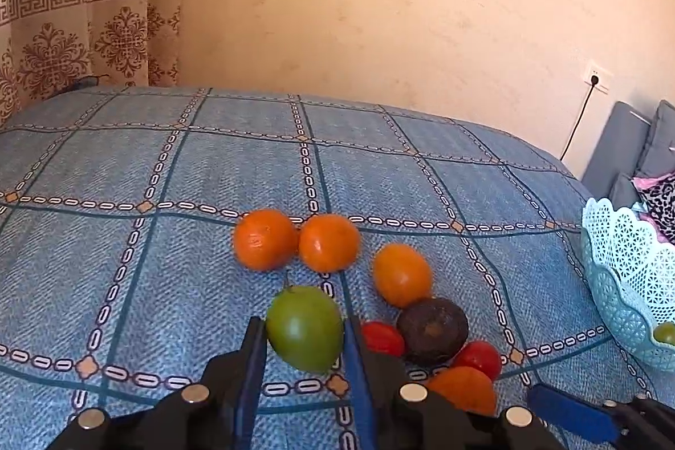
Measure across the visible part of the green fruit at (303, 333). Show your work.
Real span ≈ 3.0 cm
Endpoints: (301, 371), (307, 286)
Apparent span = √((307 - 301)² + (371 - 286)²) = 85 px
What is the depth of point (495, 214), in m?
0.306
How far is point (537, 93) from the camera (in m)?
1.000
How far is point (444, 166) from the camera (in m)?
0.362
